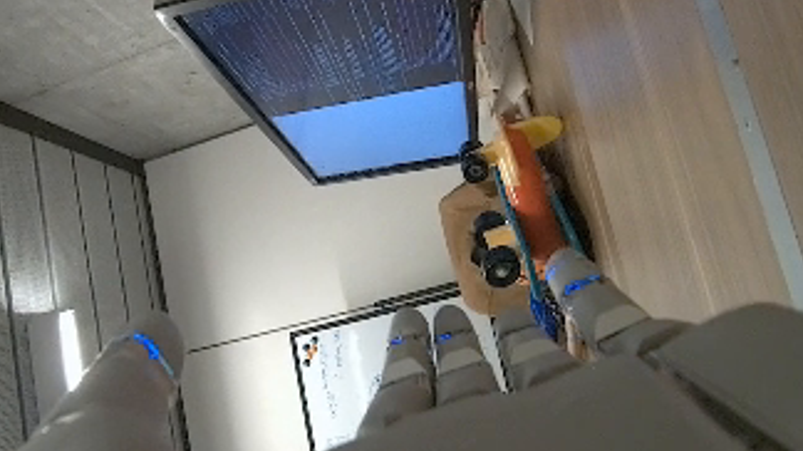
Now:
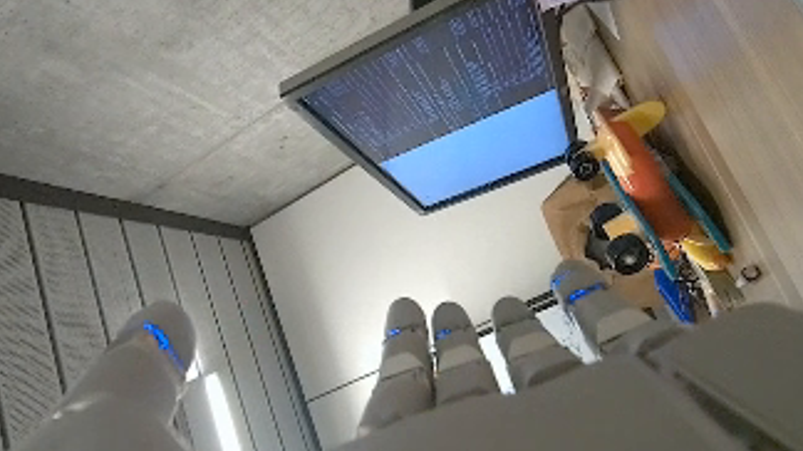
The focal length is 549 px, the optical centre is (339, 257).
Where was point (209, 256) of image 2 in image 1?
[90, 184]
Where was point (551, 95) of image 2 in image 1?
[457, 87]
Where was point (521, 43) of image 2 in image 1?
[433, 20]
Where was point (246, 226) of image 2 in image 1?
[140, 160]
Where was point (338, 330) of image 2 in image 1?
[223, 290]
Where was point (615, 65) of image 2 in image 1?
[526, 73]
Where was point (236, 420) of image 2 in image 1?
[91, 363]
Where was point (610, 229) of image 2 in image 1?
[490, 238]
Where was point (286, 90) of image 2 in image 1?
[163, 2]
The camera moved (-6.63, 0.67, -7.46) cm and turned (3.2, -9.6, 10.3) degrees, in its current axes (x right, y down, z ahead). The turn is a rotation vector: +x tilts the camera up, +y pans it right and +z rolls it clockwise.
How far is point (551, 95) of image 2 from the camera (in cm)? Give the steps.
Match in image 1: (457, 87)
Lens distortion: small, but non-square pixels can throw off triangulation
Depth by eye ≈ 92.3 cm
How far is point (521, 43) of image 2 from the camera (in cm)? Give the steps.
Match in image 1: (433, 20)
Lens distortion: small, but non-square pixels can throw off triangulation
Depth by eye ≈ 77.3 cm
